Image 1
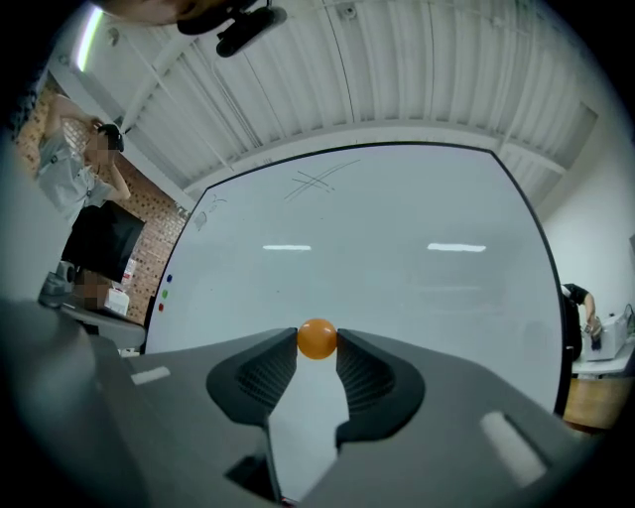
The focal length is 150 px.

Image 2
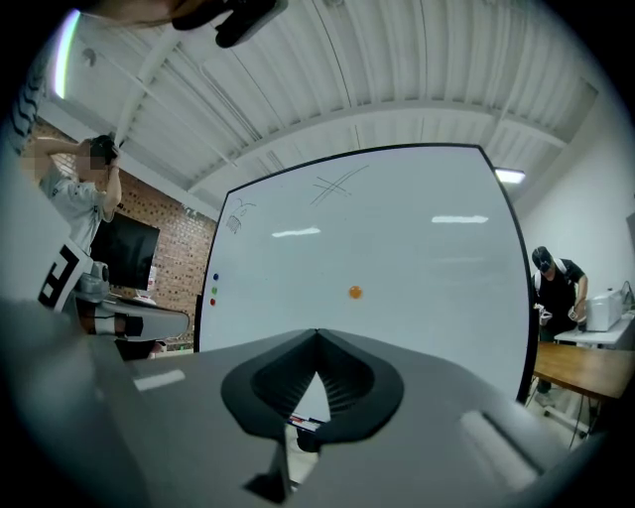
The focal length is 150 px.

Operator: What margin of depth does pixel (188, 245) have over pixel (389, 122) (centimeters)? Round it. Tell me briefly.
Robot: Roughly 77 centimeters farther from the camera.
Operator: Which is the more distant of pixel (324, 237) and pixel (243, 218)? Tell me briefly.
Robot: Probably pixel (243, 218).
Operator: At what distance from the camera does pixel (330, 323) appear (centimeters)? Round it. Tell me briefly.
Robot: About 36 centimeters from the camera.
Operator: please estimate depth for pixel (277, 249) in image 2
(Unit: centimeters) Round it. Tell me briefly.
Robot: 50 centimeters or so.
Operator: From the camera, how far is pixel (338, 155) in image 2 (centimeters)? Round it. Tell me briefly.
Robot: Close to 54 centimeters.
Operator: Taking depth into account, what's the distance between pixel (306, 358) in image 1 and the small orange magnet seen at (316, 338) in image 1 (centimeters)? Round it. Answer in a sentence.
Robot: I'd say 14 centimeters.
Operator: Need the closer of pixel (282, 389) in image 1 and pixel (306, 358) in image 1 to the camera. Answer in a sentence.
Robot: Pixel (282, 389) in image 1 is closer.
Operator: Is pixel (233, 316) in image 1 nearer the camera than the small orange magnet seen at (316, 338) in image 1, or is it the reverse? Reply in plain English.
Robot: Looks like the small orange magnet seen at (316, 338) in image 1.
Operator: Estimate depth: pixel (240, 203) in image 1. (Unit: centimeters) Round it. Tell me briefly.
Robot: 45 centimeters from the camera.
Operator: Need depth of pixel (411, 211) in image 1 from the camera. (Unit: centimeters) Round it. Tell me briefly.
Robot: Depth: 26 centimeters.
